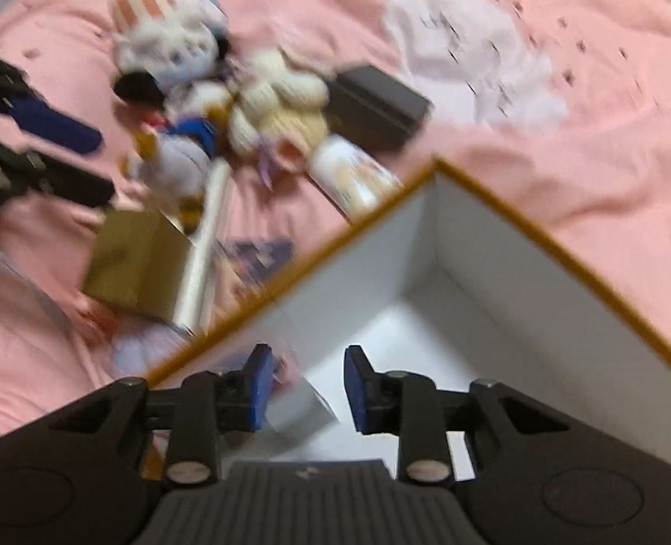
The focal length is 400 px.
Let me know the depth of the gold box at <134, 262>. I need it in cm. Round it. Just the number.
22
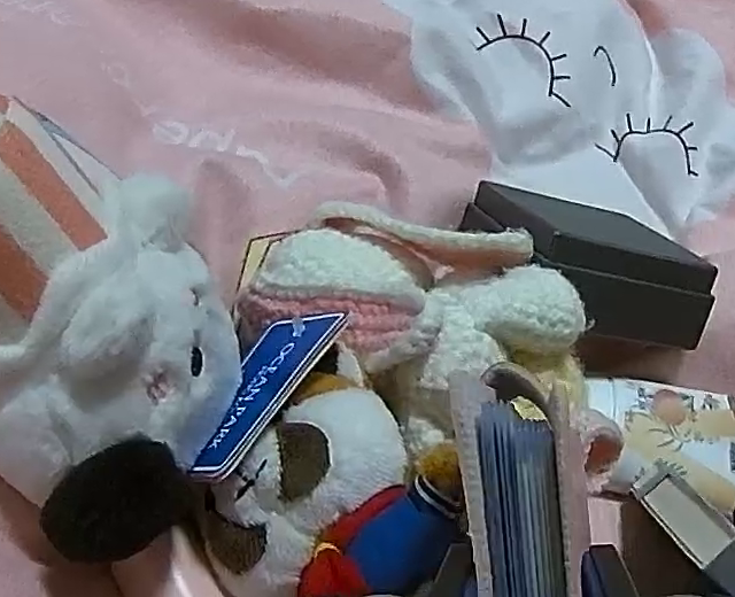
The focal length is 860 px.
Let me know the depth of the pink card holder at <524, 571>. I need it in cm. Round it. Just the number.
13
